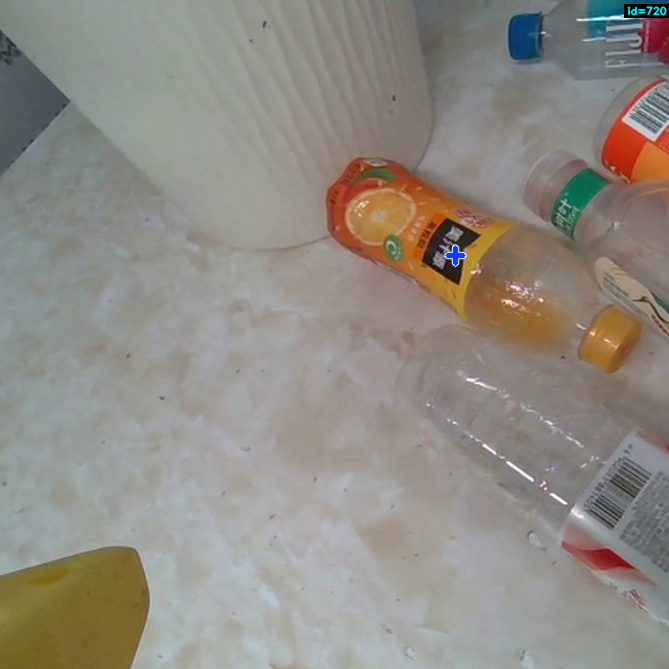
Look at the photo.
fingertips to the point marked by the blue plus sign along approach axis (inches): 9.2
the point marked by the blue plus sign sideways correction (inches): 1.0 right
